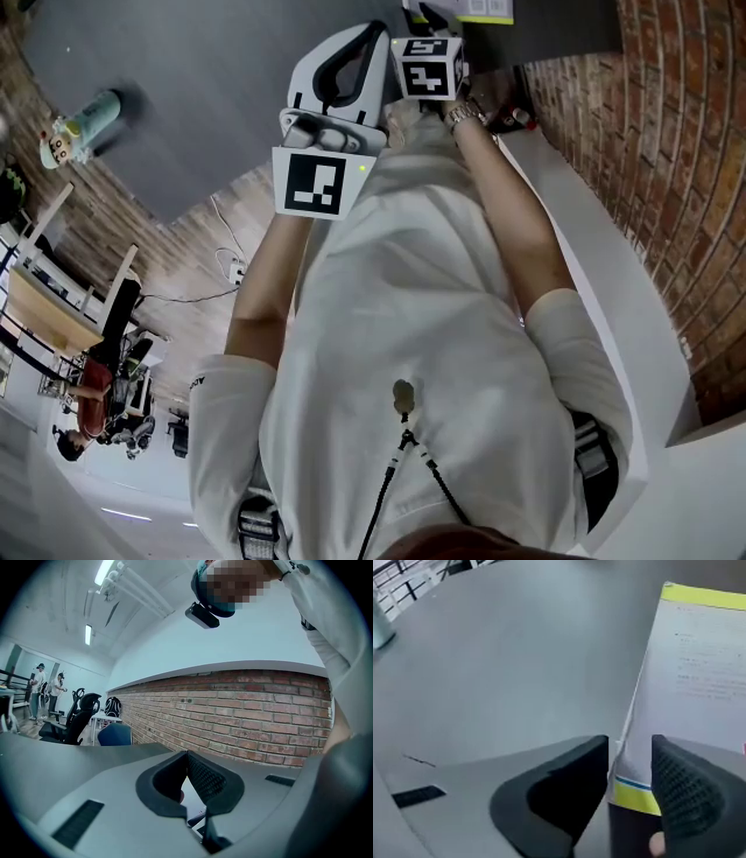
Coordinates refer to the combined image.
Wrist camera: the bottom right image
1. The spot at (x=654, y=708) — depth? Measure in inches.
4.9
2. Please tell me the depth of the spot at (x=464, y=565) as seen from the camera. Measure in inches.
95.2
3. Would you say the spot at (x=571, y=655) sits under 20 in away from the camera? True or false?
true
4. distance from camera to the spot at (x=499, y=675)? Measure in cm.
20.3
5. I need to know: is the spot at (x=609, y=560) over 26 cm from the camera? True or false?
true
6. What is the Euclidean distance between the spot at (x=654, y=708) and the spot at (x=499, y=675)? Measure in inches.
6.0
